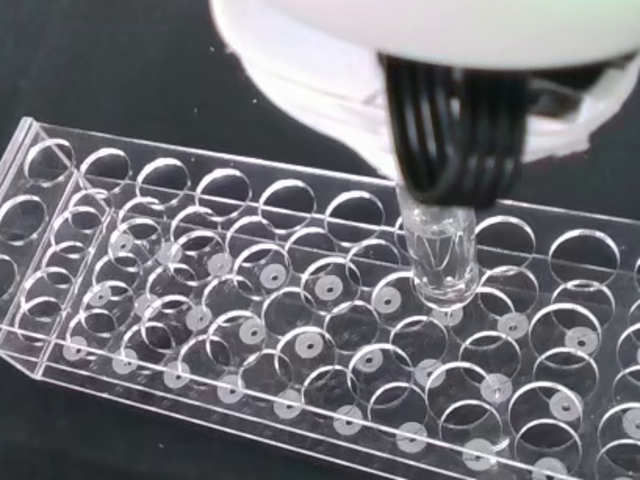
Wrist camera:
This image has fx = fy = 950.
line length the point at [492, 458] to the rack located at [352, 346]:
60 mm
viewer distance to the rack located at [352, 346]:
332 mm
dist the point at [595, 316] to the point at [105, 52]:
248 mm
distance camera to the point at [595, 316]:
319 mm
the point at [146, 383] depth:
350 mm
the point at [492, 458] z distance from camera:
311 mm
the point at [366, 222] camera depth:
344 mm
farther from lens, the point at [284, 183] or the point at [105, 52]:
the point at [105, 52]
